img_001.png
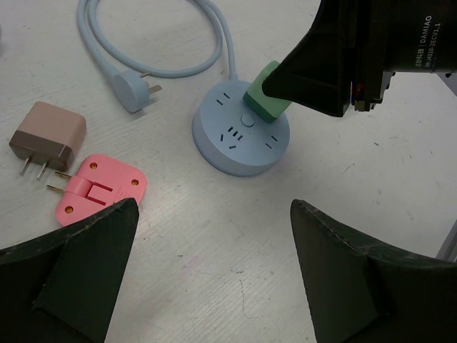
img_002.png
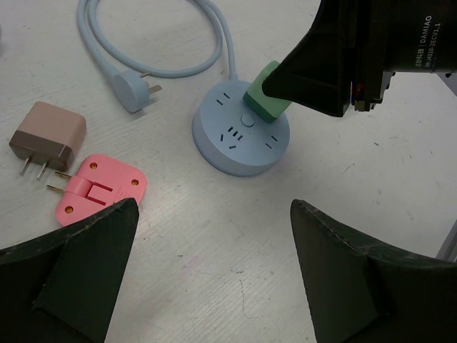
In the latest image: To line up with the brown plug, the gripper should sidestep left.
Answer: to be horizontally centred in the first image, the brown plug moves right.
